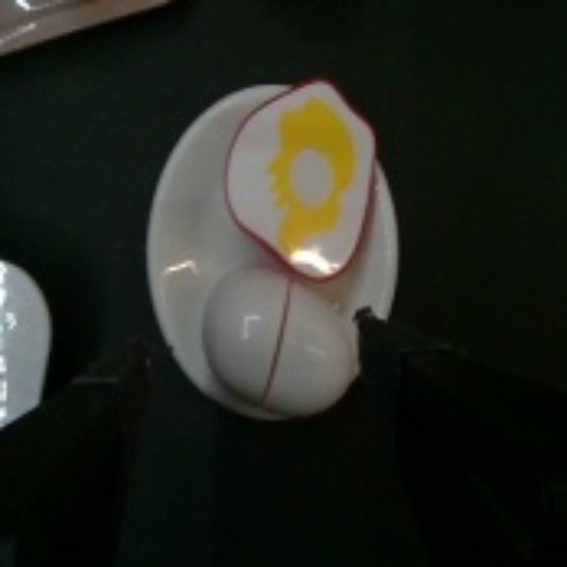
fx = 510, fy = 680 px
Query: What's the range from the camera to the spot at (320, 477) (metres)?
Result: 0.209 metres
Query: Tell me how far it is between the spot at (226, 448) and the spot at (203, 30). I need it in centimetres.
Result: 12.4 centimetres
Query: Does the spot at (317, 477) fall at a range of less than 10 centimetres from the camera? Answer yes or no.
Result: no
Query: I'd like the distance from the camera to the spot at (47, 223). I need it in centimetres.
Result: 19.1 centimetres
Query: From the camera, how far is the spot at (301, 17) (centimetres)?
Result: 20.0 centimetres
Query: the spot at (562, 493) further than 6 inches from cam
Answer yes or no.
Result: no
